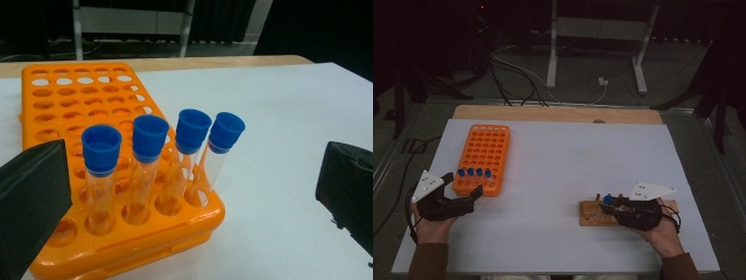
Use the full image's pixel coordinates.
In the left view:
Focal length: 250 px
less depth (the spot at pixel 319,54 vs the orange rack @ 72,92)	the orange rack @ 72,92
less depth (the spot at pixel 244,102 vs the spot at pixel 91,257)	the spot at pixel 91,257
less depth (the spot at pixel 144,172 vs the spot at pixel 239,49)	the spot at pixel 144,172
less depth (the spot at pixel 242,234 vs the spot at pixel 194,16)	the spot at pixel 242,234
